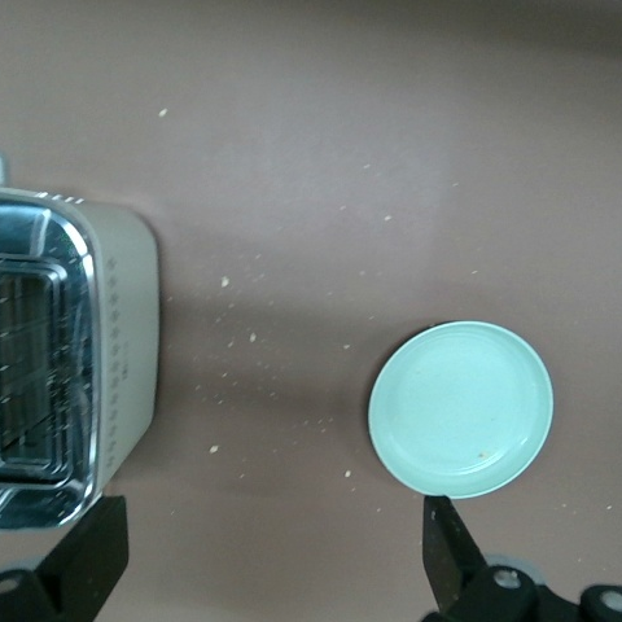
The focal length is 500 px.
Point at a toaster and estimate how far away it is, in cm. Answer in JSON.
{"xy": [55, 268], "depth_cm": 33.7}
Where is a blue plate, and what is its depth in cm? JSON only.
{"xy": [461, 398], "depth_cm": 55.1}
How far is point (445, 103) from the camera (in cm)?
50.6
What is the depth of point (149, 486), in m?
0.560
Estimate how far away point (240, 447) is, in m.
0.556
